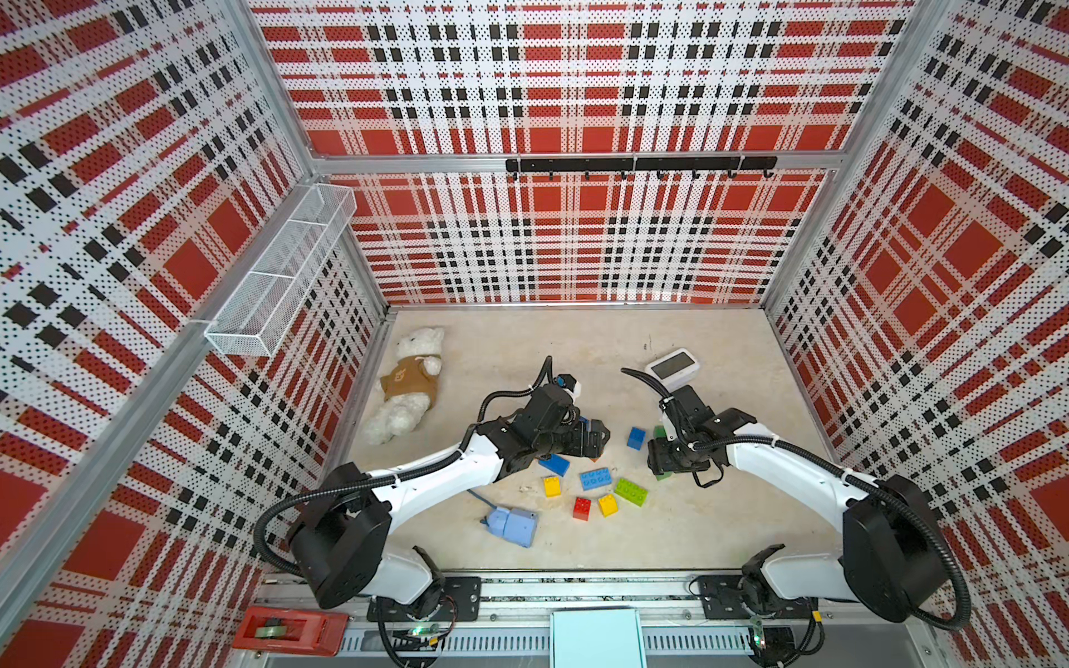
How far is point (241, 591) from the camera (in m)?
0.723
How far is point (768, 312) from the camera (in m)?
1.256
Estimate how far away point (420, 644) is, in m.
0.711
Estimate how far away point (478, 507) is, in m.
0.850
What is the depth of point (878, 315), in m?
0.850
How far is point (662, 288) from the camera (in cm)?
126.2
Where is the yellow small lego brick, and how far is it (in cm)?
(607, 504), 84.8 cm
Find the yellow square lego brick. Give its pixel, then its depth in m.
(552, 485), 0.867 m
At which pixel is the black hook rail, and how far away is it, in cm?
(731, 165), 90.3 cm
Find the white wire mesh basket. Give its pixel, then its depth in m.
(252, 322), 0.694 m
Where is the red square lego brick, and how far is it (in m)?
(582, 507), 0.821 m
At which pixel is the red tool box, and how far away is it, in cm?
(260, 628), 66.4 cm
